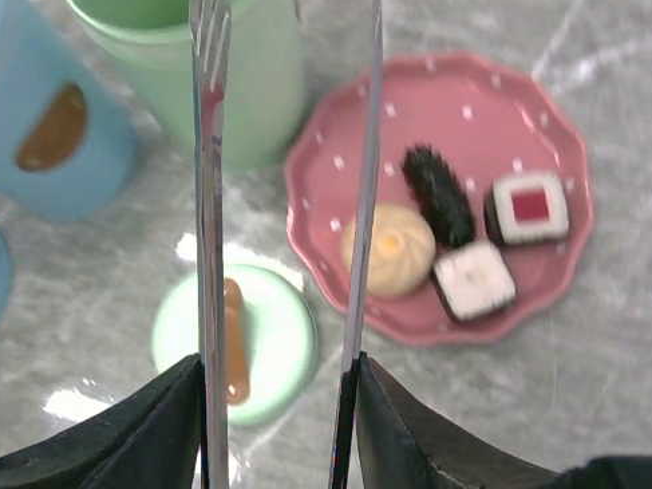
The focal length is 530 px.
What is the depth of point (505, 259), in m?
0.341
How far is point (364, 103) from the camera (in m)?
0.362
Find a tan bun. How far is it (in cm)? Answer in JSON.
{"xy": [388, 249], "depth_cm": 31.5}
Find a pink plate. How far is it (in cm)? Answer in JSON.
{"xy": [327, 133], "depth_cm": 36.1}
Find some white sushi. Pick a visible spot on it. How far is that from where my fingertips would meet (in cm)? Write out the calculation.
Where the fingertips would meet: pixel (277, 369), depth ≈ 14.9 cm
White sushi: pixel (474, 280), depth ≈ 31.9 cm
Forward = object depth - fingertip depth = 31.9 - 14.9 = 17.0 cm
Right of the fingertips ≈ 11.3 cm
Down from the fingertips ≈ -3.2 cm
Total distance = √(forward² + right² + down²) = √(17.0² + 11.3² + (-3.2)²) = 20.7 cm
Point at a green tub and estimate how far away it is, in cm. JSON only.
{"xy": [247, 66], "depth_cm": 26.0}
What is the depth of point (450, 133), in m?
0.357
